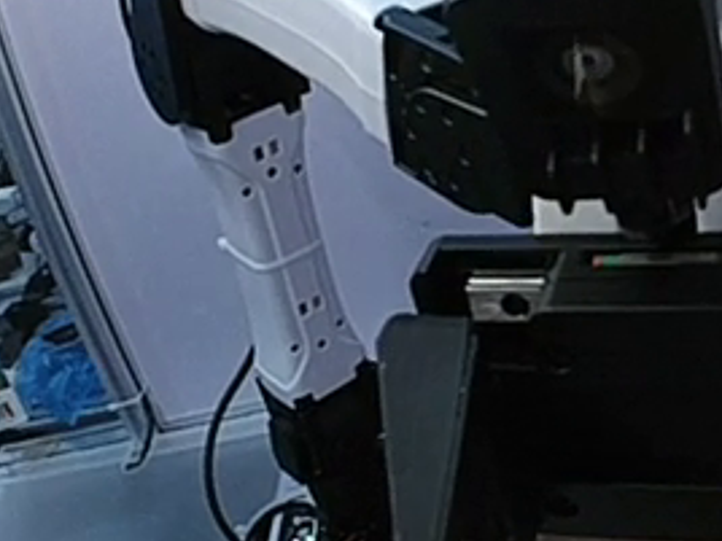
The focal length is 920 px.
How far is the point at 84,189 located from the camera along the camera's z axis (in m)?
0.823

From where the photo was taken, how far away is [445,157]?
0.940 ft

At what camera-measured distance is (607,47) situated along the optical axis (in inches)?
4.63

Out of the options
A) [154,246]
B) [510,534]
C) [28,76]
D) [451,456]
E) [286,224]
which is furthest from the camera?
[154,246]

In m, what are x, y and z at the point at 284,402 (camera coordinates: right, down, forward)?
(-0.052, 0.086, 0.602)

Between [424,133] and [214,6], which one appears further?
[214,6]

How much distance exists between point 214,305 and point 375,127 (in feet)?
1.850

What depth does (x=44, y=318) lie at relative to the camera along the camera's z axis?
1.280m

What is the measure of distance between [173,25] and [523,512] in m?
0.336

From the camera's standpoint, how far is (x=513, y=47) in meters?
0.123

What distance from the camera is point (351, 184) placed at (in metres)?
0.801

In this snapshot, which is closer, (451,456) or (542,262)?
(451,456)

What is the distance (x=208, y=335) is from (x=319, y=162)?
0.207 m

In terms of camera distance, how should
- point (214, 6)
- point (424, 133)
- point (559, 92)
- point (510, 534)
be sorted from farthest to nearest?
point (214, 6)
point (424, 133)
point (510, 534)
point (559, 92)

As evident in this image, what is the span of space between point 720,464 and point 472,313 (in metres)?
0.057

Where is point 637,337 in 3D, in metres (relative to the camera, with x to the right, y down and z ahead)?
(0.049, 0.012, 0.158)

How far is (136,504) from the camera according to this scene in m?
0.809

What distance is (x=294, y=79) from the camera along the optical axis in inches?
19.96

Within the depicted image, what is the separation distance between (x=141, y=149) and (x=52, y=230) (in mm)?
118

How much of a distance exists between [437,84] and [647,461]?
14.8 centimetres

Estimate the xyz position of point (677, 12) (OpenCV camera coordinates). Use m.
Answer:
(0.040, -0.033, 0.109)

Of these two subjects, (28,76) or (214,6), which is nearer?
(214,6)

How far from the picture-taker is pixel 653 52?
0.117m
